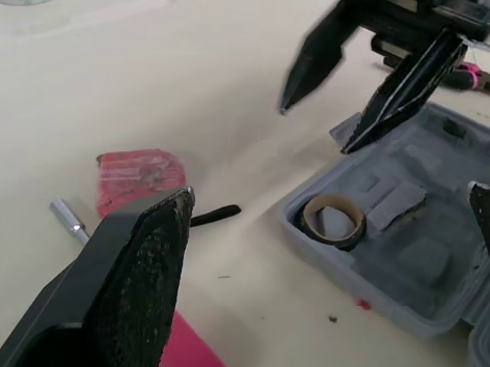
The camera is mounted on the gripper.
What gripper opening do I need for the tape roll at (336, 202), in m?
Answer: Looks like 0.039 metres.
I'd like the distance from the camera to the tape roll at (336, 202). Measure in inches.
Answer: 9.9 inches.
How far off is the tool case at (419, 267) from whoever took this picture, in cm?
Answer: That's 22.6 centimetres.
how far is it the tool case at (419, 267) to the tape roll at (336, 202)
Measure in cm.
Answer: Looks like 6.0 centimetres.
